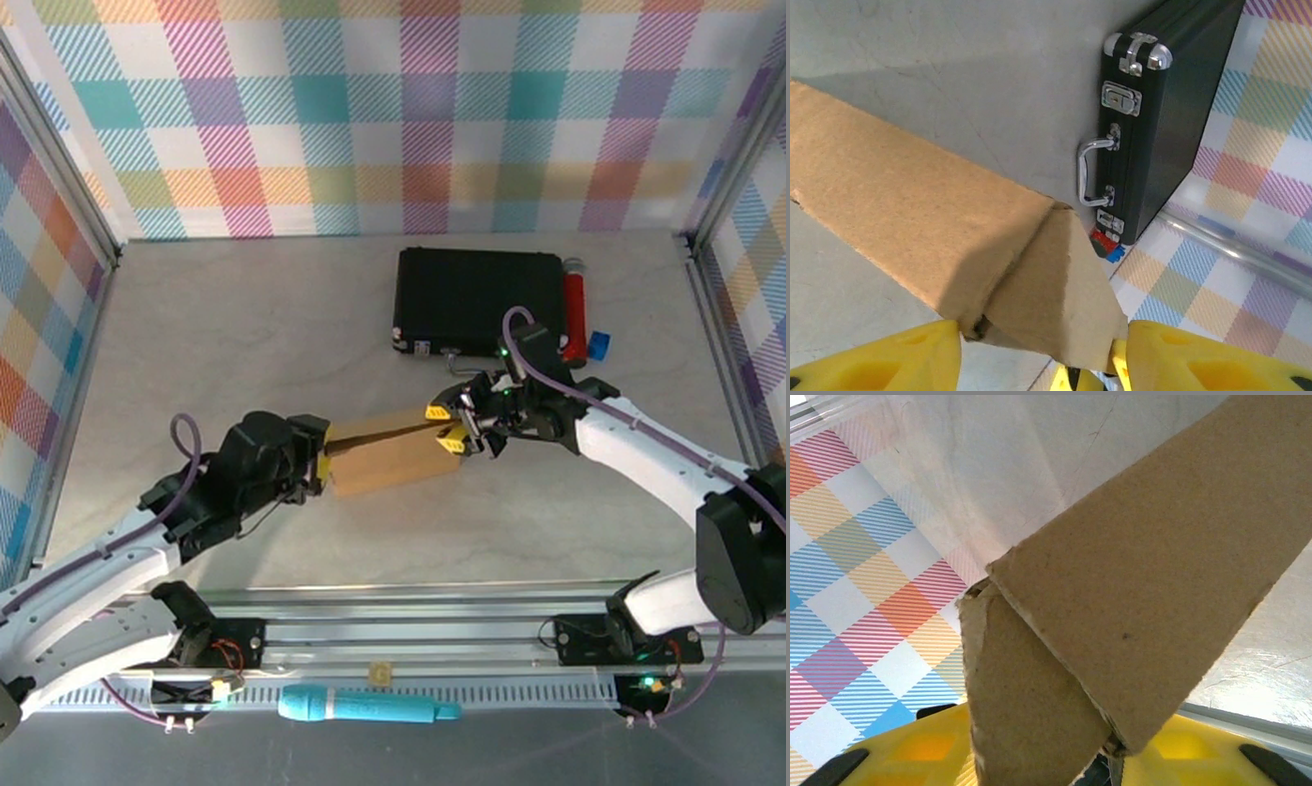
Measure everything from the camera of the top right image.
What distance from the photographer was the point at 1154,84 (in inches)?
12.93

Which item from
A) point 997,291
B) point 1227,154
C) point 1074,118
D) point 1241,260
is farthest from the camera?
point 1241,260

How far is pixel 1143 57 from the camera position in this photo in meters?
0.32

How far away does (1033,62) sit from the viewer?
0.915 feet

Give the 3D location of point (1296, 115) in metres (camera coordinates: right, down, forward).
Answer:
(0.383, -0.125, 0.583)

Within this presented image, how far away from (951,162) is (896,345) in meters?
0.06

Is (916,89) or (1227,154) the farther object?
(1227,154)

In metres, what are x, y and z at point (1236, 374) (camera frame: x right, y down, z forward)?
(0.035, 0.034, 0.069)

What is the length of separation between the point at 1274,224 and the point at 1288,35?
40.0 centimetres

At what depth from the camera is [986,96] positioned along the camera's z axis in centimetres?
25.5

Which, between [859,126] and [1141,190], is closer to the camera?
[859,126]

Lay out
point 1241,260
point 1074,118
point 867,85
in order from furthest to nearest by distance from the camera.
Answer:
1. point 1241,260
2. point 1074,118
3. point 867,85

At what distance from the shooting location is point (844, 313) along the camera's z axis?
23.8 cm

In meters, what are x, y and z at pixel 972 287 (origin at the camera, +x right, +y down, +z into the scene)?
(-0.020, 0.024, 0.094)

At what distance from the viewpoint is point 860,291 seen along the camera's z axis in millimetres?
241

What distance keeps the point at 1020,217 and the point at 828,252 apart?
0.536 feet

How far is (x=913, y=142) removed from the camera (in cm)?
12.1

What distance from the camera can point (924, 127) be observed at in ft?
0.73

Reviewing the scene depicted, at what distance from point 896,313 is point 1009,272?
0.22 m

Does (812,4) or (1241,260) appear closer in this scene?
(812,4)

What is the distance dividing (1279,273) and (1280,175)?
0.864ft

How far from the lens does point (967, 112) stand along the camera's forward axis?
9.75 inches
